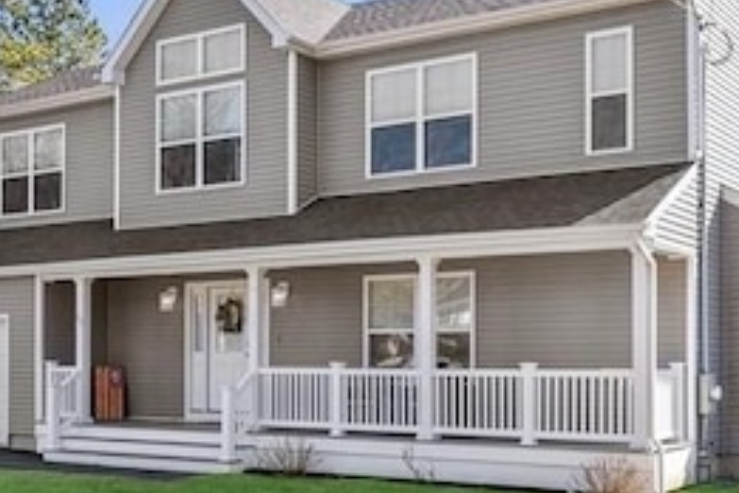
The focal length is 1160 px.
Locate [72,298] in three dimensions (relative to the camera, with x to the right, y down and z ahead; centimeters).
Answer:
(-456, 79, 1778)

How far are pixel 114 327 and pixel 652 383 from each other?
8.87 meters

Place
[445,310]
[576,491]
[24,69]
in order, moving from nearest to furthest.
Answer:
[576,491], [445,310], [24,69]

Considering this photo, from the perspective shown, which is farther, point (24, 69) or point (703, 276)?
point (24, 69)

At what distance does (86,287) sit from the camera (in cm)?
1662

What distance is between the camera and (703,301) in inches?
530

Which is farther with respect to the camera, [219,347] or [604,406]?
[219,347]

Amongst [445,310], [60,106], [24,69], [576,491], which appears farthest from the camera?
[24,69]

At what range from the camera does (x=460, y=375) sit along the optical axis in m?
13.1

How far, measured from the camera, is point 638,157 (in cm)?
1360

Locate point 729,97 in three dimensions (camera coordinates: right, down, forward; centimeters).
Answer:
(440, -183, 1419)

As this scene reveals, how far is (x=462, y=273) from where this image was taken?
47.7 feet

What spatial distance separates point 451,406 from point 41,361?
7107 millimetres

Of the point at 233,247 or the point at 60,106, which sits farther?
the point at 60,106

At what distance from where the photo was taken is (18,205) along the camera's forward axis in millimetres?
19465

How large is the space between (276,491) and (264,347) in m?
3.88

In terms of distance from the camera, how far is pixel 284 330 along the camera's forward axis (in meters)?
15.9

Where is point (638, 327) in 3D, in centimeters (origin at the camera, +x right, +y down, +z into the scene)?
(275, 82, 1196)

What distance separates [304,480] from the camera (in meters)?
13.0

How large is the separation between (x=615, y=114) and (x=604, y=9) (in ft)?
4.18

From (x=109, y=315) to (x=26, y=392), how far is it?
1683 mm

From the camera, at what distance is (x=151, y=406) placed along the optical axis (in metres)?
17.2

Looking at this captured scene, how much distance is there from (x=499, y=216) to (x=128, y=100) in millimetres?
6923
